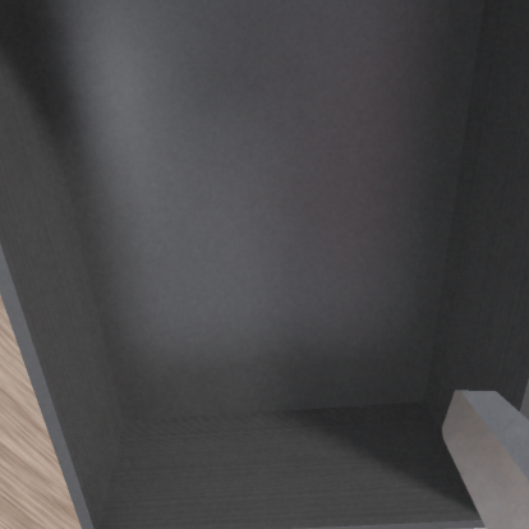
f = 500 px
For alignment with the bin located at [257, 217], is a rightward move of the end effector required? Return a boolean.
true
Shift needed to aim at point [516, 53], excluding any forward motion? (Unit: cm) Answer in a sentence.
Translate 11.4 cm right and 5.6 cm up.
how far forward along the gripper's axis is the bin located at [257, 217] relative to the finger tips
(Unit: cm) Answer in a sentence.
That'd be 16.0 cm.
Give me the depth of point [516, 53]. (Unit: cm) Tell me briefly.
About 18.0 cm.
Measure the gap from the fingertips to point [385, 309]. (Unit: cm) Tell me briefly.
20.0 cm, roughly.
